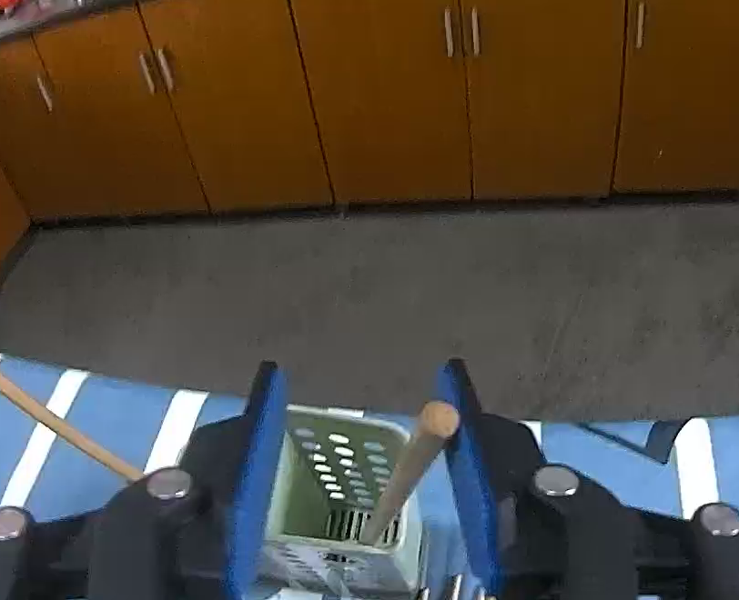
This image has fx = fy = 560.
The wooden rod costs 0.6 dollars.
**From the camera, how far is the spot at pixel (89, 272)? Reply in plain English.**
Roughly 161.0 centimetres from the viewpoint.

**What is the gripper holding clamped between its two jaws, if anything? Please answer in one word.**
Nothing

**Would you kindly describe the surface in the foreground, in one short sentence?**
It is a blue surface with white stripes.

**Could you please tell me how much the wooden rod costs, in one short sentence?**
The wooden rod costs 0.6 dollars.

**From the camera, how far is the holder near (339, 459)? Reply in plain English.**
The holder near (339, 459) sits about 27.8 centimetres away.

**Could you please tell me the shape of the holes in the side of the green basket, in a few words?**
Round or oval

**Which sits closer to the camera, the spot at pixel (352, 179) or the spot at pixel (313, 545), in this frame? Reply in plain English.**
The spot at pixel (313, 545) is closer.

